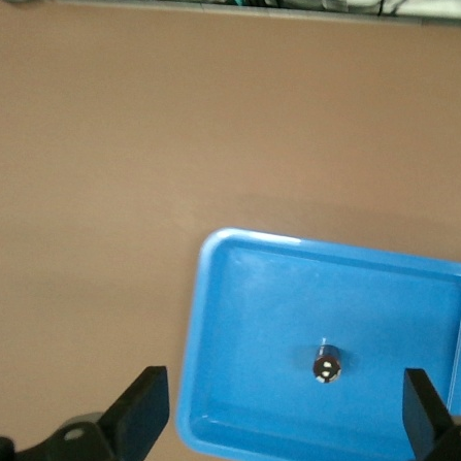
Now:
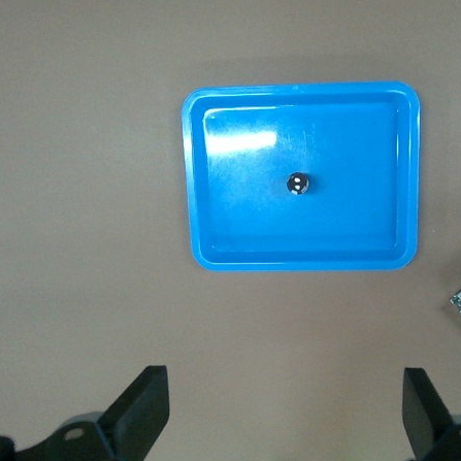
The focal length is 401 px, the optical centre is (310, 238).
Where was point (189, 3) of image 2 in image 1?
[238, 127]
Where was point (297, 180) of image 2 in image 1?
[327, 365]
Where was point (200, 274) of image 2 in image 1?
[180, 446]
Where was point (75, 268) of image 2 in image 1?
[28, 405]
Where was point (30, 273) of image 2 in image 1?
out of view
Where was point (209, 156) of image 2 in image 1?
[223, 301]
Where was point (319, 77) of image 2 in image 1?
[374, 237]
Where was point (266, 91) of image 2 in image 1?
[308, 245]
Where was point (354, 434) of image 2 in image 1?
out of view
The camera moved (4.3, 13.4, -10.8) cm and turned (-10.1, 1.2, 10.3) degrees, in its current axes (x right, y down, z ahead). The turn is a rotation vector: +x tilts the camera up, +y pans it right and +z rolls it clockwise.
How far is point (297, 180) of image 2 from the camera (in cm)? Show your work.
Same point in image 1: (327, 365)
Lens distortion: small
Without the rotation = (327, 365) rotated by (10.1, -1.2, -10.3) degrees = (334, 287)
Shift in y = 287 - 180 = 107 px
Pixels from centre = 287 - 238 = 49 px
Depth = (focal length * move down - pixels from centre * move ahead) / shift = (401 * 13.4 - 49 * (-10.8)) / 107 = (5373.4 - (-529.2)) / 107 = 5902.6 / 107 = 55.2 cm
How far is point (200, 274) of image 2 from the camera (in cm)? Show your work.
Same point in image 1: (180, 446)
Lens distortion: small
Without the rotation = (180, 446) rotated by (10.1, -1.2, -10.3) degrees = (211, 383)
Shift in y = 383 - 274 = 109 px
Pixels from centre = 383 - 238 = 145 px
Depth = (focal length * move down - pixels from centre * move ahead) / shift = (401 * 13.4 - 145 * (-10.8)) / 109 = (5373.4 - (-1566)) / 109 = 6939.4 / 109 = 63.7 cm
